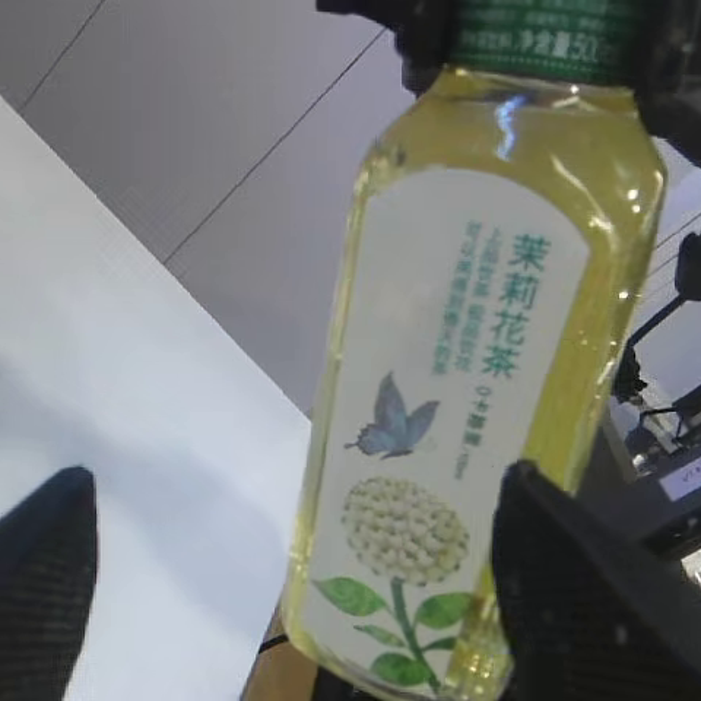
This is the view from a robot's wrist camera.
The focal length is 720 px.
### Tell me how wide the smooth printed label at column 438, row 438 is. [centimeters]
About 3.7 cm.

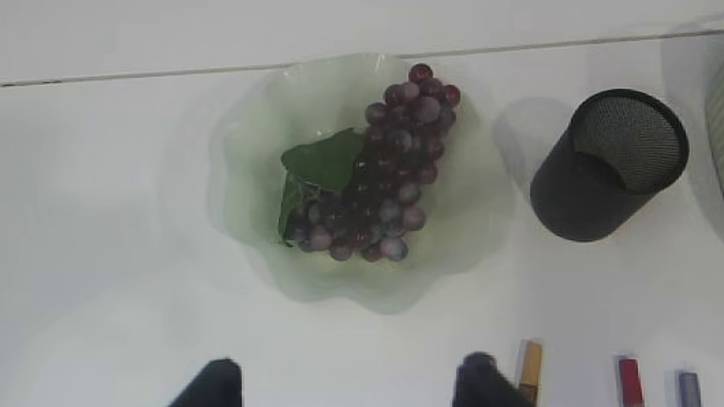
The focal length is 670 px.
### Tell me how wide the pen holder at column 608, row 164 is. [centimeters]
About 8.0 cm.

